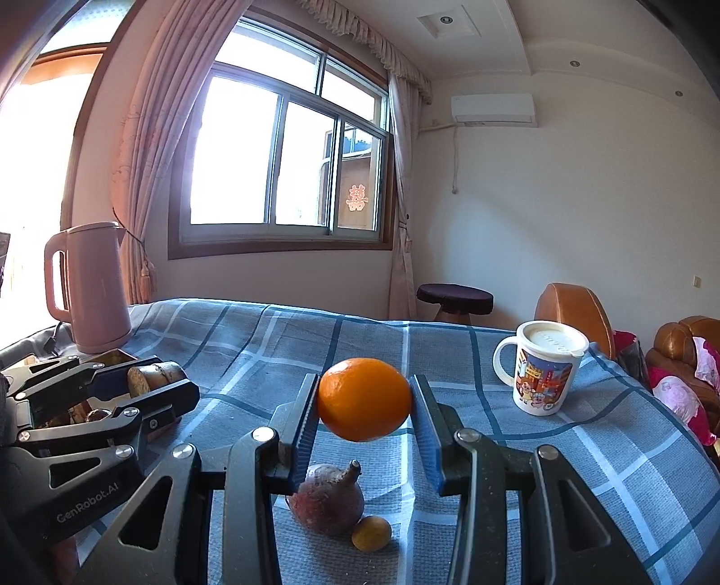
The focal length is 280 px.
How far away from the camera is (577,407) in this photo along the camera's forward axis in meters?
0.256

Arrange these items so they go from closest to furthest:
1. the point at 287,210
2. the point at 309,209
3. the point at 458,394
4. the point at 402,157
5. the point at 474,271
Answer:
1. the point at 458,394
2. the point at 287,210
3. the point at 309,209
4. the point at 402,157
5. the point at 474,271

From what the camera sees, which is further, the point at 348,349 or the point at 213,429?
the point at 348,349

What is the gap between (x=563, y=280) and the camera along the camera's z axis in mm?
1805

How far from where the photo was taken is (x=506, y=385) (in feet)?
1.105

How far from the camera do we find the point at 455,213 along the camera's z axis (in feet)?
7.483

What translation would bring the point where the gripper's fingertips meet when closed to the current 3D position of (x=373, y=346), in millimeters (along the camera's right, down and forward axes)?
(14, 15, 262)

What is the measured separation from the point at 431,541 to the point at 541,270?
2323mm

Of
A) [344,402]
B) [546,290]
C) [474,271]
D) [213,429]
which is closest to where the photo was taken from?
[344,402]

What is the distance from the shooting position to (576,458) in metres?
0.185

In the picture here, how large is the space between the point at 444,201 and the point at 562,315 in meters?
1.697

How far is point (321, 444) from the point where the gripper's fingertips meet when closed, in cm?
14.2

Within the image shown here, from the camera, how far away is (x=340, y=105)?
171.5 centimetres

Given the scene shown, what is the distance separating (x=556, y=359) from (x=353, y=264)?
1.848 metres

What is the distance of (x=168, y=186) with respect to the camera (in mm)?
892

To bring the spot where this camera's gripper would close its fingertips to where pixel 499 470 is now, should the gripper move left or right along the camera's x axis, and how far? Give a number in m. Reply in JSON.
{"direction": "right", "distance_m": 0.036}

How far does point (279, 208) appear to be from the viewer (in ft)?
5.022

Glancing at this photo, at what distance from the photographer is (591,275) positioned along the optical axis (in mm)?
1639

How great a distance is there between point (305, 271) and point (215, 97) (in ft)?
3.906

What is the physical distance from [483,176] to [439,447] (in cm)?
253.6

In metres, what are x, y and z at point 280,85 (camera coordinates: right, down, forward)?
(-0.494, -1.342, 1.192)

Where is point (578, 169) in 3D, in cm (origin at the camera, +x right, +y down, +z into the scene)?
(175.7, -114.1, 151.2)

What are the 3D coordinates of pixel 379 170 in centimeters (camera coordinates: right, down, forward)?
(13.7, -119.2, 214.6)

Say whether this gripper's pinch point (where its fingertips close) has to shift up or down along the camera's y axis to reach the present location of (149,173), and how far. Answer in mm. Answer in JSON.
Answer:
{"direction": "up", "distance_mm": 564}

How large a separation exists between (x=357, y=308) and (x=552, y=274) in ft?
5.363

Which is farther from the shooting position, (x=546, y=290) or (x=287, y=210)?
(x=287, y=210)
